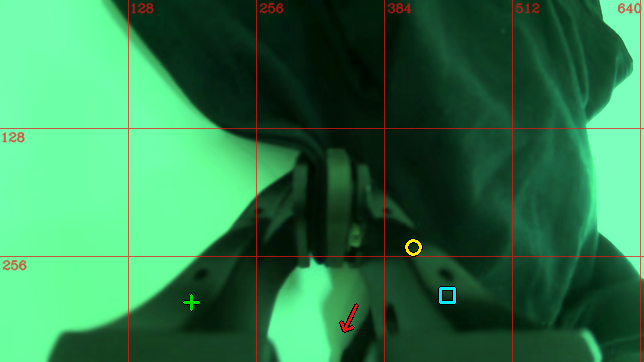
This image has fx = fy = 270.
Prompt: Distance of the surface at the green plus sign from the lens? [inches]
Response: 2.1 inches.

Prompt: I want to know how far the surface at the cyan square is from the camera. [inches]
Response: 2.2 inches.

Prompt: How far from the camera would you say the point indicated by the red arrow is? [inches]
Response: 4.5 inches.

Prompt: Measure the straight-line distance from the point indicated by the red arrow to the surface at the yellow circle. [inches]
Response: 2.6 inches.

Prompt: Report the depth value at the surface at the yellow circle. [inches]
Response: 2.8 inches.

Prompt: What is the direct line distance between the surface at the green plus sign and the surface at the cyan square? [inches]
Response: 2.0 inches.

